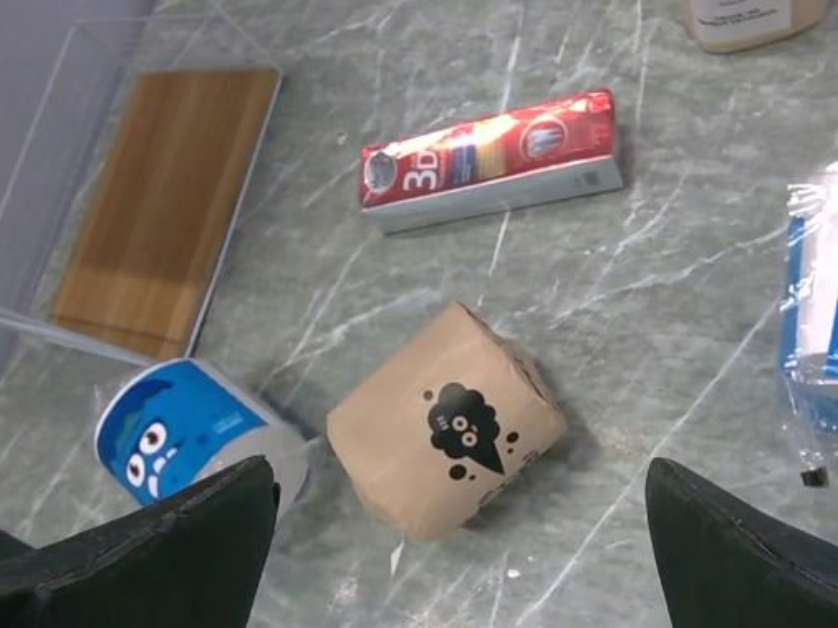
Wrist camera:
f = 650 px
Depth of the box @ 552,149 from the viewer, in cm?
approximately 44.6 cm

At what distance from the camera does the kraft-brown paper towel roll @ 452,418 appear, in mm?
approximately 360 mm

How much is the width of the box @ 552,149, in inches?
approximately 2.6 in

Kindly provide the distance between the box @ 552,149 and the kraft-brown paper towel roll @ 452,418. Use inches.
approximately 8.3 in

